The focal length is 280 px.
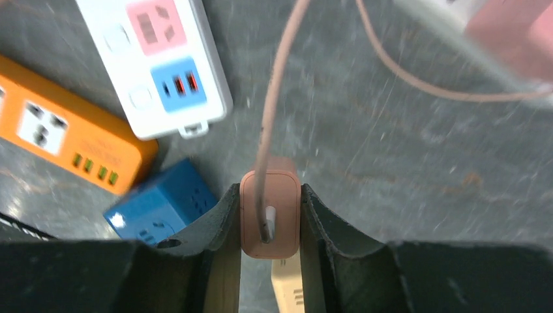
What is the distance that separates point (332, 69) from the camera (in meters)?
0.23

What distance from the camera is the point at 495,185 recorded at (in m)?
0.26

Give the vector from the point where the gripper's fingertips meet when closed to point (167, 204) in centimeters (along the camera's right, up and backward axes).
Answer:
(-7.7, -1.8, -5.6)

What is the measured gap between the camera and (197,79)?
8.01 inches

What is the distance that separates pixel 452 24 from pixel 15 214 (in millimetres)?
423

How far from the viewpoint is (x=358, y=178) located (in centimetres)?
25.8

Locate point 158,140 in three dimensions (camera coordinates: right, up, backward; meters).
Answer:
(-0.104, 0.015, -0.252)

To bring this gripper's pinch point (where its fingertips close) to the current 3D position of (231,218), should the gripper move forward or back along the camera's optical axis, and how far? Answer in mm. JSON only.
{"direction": "back", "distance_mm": 51}

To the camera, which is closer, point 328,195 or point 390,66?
point 390,66

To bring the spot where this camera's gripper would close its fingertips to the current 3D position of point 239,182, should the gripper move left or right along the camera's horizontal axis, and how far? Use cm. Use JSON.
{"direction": "left", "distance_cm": 3.1}

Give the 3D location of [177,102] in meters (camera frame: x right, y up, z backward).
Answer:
(-0.073, 0.041, -0.210)

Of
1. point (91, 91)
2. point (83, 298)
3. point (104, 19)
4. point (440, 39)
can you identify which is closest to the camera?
point (83, 298)

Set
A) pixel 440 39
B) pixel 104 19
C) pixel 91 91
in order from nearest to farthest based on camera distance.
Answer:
pixel 104 19, pixel 440 39, pixel 91 91

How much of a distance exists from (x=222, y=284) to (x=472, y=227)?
288 millimetres

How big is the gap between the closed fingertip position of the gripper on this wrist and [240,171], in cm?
11.5

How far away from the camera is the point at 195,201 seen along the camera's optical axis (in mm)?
231

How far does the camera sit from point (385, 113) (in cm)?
23.7

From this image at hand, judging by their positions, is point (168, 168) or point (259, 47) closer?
point (259, 47)

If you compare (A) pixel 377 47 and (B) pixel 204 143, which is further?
(B) pixel 204 143

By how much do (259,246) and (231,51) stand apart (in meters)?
0.16

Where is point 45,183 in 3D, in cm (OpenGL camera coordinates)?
(-22.3, -2.5, -27.2)

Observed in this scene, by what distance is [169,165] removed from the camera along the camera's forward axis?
26.0cm

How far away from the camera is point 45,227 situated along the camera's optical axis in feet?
0.95

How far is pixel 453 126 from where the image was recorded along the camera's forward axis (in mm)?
239

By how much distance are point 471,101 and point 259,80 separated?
177 mm

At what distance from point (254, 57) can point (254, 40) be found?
0.01 meters

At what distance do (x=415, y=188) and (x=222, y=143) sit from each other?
0.592 feet
